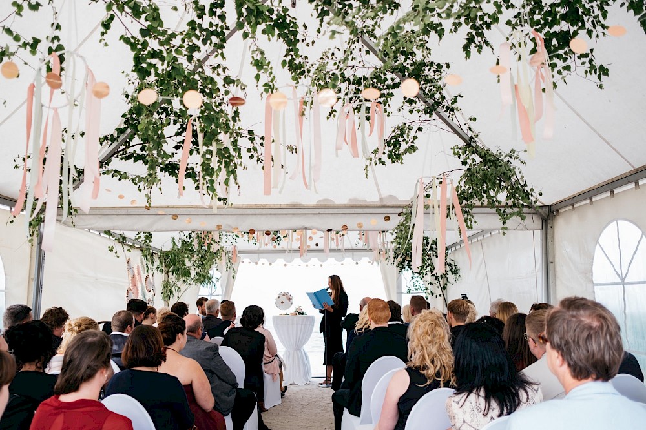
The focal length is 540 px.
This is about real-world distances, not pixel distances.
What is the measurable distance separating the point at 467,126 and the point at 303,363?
3.93m

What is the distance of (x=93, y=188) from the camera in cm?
235

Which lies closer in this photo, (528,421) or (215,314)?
(528,421)

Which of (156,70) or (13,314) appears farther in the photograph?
(13,314)

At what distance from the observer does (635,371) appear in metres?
2.64

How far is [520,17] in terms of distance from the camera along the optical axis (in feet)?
8.66

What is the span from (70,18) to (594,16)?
2516mm

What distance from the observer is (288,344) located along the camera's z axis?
287 inches

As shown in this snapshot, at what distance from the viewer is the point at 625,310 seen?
4.93m

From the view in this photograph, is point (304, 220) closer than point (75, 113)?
No

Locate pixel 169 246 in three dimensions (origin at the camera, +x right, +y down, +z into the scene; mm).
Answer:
(-2937, 612, 10367)

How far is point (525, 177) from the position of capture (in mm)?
5551

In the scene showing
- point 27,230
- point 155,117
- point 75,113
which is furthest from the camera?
point 75,113

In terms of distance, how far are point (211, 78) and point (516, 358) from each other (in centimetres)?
217

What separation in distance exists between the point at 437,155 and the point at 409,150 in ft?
4.00

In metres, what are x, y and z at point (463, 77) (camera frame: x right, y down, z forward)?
(1.12, -1.10, 4.30)

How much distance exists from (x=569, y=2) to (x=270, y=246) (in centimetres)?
1000

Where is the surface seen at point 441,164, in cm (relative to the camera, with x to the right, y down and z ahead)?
(121, -52, 552)

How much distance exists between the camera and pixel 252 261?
12586 mm

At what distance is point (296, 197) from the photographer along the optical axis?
6141 millimetres

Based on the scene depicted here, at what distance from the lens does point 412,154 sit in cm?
538

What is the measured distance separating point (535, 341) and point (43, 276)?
5949 mm

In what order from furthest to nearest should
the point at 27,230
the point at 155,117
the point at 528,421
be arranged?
1. the point at 155,117
2. the point at 27,230
3. the point at 528,421
